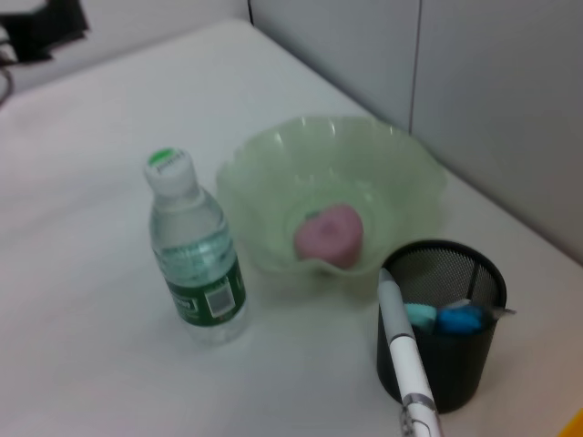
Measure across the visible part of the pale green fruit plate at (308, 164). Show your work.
True size ≈ 21.0 cm
Edges: (217, 193), (437, 198)
Size in the image = √((437 − 217)² + (198 − 193)²) = 220 px
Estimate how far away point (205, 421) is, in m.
0.424
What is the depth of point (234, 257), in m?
0.428
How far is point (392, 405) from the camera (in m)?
0.422
